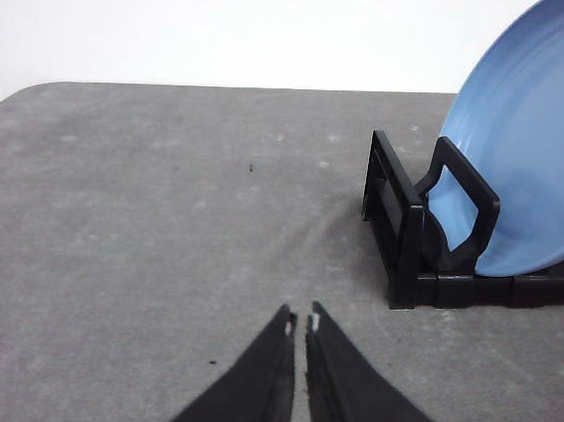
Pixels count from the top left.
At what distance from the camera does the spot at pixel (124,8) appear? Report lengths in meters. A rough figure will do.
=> 0.67 m
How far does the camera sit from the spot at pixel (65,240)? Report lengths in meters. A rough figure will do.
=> 0.36 m
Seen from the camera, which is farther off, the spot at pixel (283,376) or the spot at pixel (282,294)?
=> the spot at pixel (282,294)
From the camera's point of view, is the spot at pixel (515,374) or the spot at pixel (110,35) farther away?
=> the spot at pixel (110,35)
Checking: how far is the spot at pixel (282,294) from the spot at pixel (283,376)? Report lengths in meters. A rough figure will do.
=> 0.22 m
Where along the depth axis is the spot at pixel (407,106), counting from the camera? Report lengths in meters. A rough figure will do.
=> 0.65 m
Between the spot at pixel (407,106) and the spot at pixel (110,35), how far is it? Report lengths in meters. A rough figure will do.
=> 0.45 m
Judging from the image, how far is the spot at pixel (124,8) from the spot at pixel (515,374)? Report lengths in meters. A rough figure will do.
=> 0.67 m
